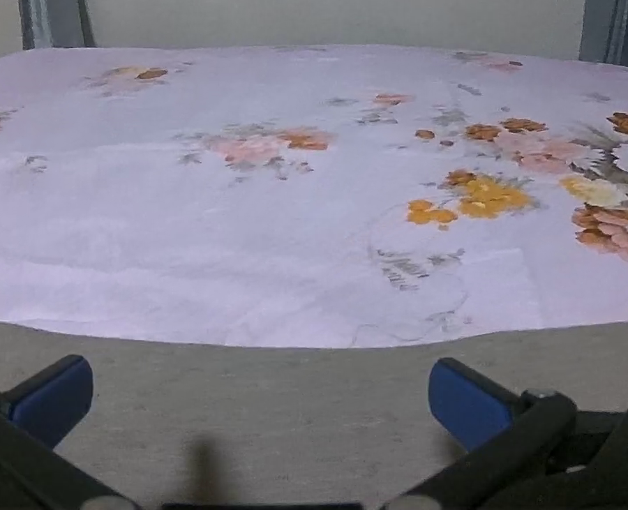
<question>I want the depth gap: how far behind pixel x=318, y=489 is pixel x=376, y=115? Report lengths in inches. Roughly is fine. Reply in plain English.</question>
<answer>From the viewpoint, pixel x=376, y=115 is farther than pixel x=318, y=489 by approximately 15 inches.</answer>
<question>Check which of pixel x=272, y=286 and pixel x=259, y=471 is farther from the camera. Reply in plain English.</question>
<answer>Between pixel x=272, y=286 and pixel x=259, y=471, the more distant from the lens is pixel x=272, y=286.</answer>
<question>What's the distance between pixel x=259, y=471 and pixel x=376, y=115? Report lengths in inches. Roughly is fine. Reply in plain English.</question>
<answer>The actual distance between pixel x=259, y=471 and pixel x=376, y=115 is close to 18 inches.</answer>
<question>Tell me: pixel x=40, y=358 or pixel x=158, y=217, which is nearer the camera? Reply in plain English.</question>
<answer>Of pixel x=158, y=217 and pixel x=40, y=358, the one nearer the lens is pixel x=40, y=358.</answer>
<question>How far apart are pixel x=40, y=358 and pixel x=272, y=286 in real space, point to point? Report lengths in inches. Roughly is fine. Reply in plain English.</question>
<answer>The straight-line distance between pixel x=40, y=358 and pixel x=272, y=286 is 5 inches.</answer>
